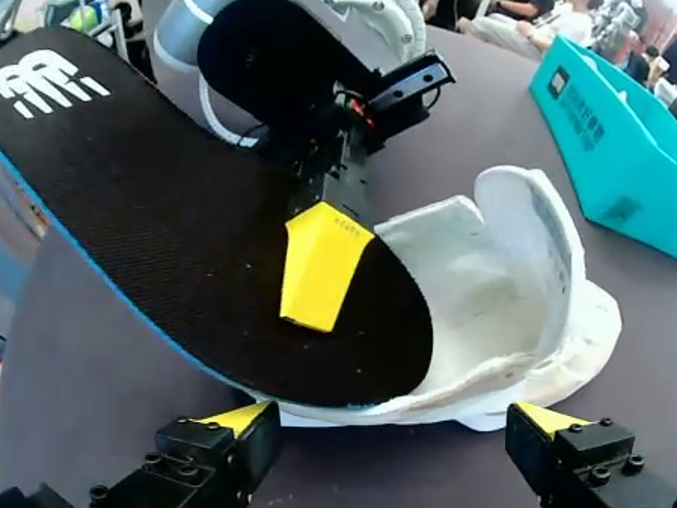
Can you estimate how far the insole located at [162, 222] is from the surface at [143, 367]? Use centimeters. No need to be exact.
around 18 cm
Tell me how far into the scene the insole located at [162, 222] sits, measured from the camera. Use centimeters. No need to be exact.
around 8 cm
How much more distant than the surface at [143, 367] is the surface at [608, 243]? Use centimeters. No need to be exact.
around 9 cm
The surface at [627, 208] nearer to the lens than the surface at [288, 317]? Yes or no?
no
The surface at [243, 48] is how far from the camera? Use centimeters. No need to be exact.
around 12 cm
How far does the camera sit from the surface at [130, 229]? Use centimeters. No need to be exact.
around 7 cm
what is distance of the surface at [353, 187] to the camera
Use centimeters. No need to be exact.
around 12 cm
